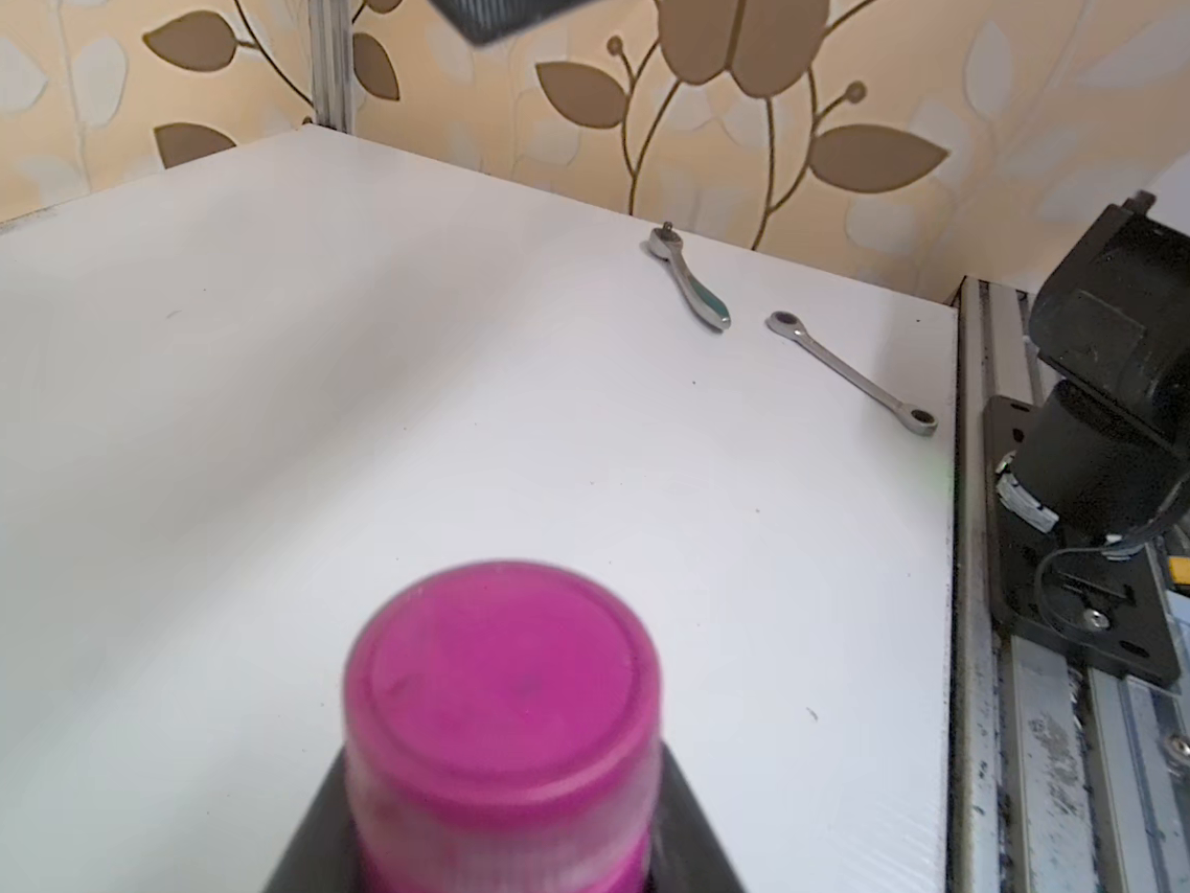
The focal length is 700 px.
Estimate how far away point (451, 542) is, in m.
0.335
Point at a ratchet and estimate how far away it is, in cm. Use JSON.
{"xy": [695, 294], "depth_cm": 53.5}
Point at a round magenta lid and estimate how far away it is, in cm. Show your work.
Position in the image: (502, 688)
Edges: (346, 734), (658, 734)
Span in pixels = 658 - 346 = 312 px
Actual span ~ 3.2 cm
Distance from the camera = focal length * actual span / span in pixels = 700 * 3.2 / 312 = 7.2 cm
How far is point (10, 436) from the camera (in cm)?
37.0
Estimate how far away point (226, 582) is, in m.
0.307
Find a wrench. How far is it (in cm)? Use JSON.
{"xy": [851, 372], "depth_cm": 47.5}
